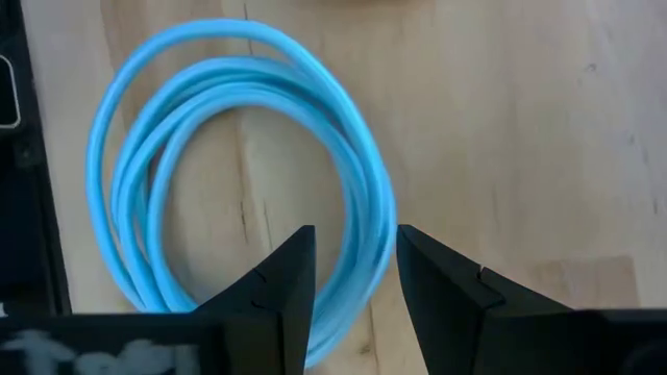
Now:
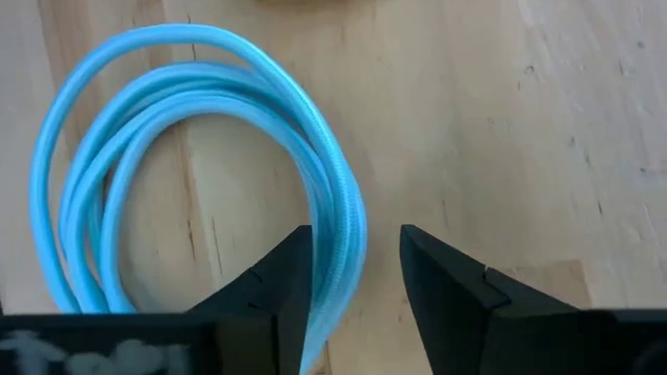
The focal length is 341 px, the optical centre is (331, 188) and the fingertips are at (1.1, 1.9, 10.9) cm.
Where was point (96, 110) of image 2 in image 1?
[149, 95]
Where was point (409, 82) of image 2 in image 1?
[463, 78]
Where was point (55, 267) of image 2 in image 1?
[110, 248]
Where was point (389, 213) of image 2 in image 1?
[429, 201]
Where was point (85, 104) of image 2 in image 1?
[141, 88]
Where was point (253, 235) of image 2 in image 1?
[302, 221]
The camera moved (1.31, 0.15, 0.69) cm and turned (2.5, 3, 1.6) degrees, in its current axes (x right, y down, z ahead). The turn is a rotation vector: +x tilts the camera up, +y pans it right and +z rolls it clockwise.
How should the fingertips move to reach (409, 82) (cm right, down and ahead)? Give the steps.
Match in image 1: (463, 78)
Lens distortion: small
Without the rotation = (463, 78) rotated by (-2.5, -3, -1.6) degrees = (439, 93)
Disparity in x = 439 - 409 = 30 px
Pixels from centre = 439 - 331 = 108 px
Depth = (focal length * move right - pixels from centre * move ahead) / disparity = (341 * 1.31 - 108 * 0.69) / 30 = (446.71 - 74.52) / 30 = 372.19 / 30 = 12.4 cm
Right of the camera = (x - centre x) * depth / focal length = (409 - 331) * 12.4 / 341 = 2.8 cm
Down from the camera = (y - centre y) * depth / focal length = (82 - 188) * 12.4 / 341 = -3.9 cm
Offset = (right, down, depth) - fingertips = (2.8, -3.9, 12.4) - (1.1, 1.9, 10.9) = (1.7, -5.8, 1.5) cm
Is that point where the fingertips would close? no
